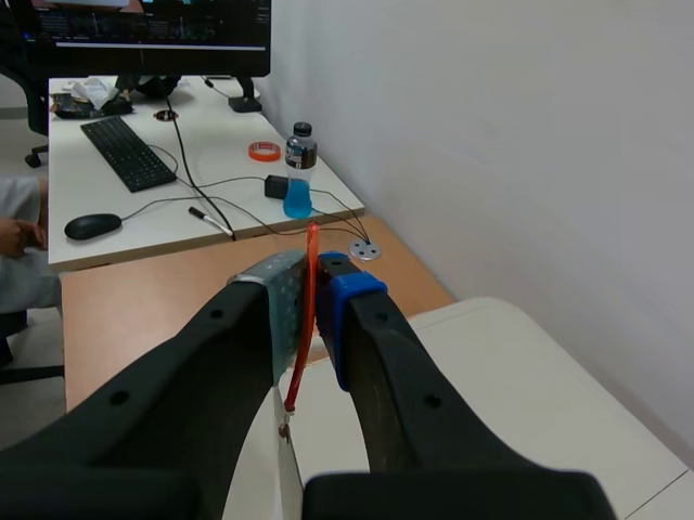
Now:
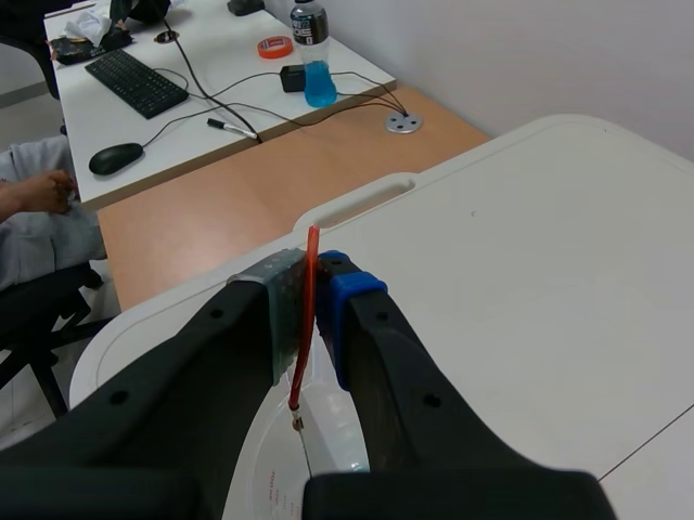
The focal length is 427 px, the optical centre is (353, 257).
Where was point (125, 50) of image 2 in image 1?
[124, 119]
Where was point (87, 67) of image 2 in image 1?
[83, 127]
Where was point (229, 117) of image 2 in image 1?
[210, 209]
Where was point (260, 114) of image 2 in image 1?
[239, 213]
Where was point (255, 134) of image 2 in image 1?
[231, 232]
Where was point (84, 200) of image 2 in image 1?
[51, 262]
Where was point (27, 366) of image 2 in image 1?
out of view
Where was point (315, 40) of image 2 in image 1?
[303, 166]
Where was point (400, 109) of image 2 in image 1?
[364, 237]
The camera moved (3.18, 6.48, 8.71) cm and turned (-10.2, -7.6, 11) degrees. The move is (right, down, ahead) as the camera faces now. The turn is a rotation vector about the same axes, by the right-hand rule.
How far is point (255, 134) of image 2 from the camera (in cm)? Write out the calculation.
In image 1: (231, 232)
Lens distortion: small
Corrected for the turn = (231, 232) rotated by (10.2, 7.6, -11) degrees = (278, 175)
Disparity in y = 175 - 134 = 41 px
Pixels from centre = 175 - 257 = -82 px
Depth = (focal length * move down - pixels from centre * move ahead) / disparity = (427 * 6.48 - (-82) * 8.71) / 41 = (2766.96 - (-714.22)) / 41 = 3481.18 / 41 = 84.9 cm
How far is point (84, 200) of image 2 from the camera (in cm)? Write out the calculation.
In image 1: (51, 262)
Lens distortion: small
Corrected for the turn = (51, 262) rotated by (10.2, 7.6, -11) degrees = (127, 237)
Disparity in x = 127 - 84 = 43 px
Pixels from centre = 127 - 353 = -226 px
Depth = (focal length * move right - pixels from centre * move ahead) / disparity = (427 * 3.18 - (-226) * 8.71) / 43 = (1357.86 - (-1968.46)) / 43 = 3326.32 / 43 = 77.4 cm
